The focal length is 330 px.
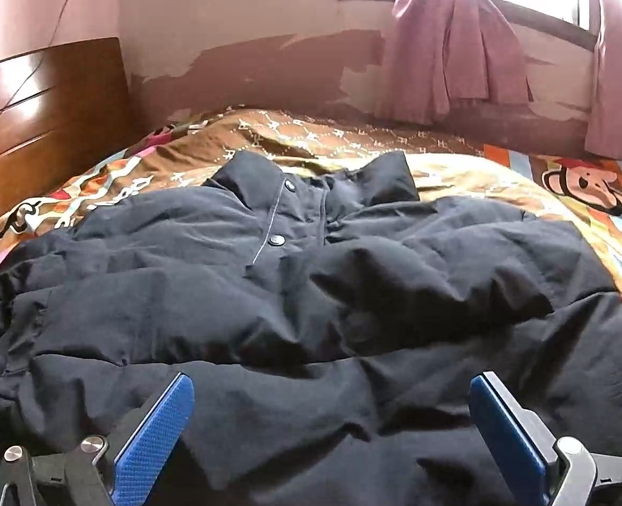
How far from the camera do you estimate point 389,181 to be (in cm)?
33.7

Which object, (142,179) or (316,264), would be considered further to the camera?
(142,179)

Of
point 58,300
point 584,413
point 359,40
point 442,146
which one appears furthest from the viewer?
point 359,40

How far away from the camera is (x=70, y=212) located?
52.4 centimetres

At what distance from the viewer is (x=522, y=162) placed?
726 millimetres

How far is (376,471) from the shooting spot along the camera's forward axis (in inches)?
4.50

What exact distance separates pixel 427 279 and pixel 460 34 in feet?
3.153

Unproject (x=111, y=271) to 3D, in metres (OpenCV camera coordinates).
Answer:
(-0.156, 0.011, 0.219)

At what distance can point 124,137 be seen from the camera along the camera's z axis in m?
1.119

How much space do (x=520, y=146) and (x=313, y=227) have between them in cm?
98.6

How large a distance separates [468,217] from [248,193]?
0.221 m

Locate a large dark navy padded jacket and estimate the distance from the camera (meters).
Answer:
[304,305], 0.182 meters

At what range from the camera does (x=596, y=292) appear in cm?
15.2

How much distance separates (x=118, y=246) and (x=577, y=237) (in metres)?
0.390

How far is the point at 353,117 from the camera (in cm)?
103.8

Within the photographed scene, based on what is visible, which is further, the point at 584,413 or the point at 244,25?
the point at 244,25

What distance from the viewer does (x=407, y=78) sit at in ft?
2.840

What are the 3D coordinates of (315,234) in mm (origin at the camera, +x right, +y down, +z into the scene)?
(4, -17, 294)
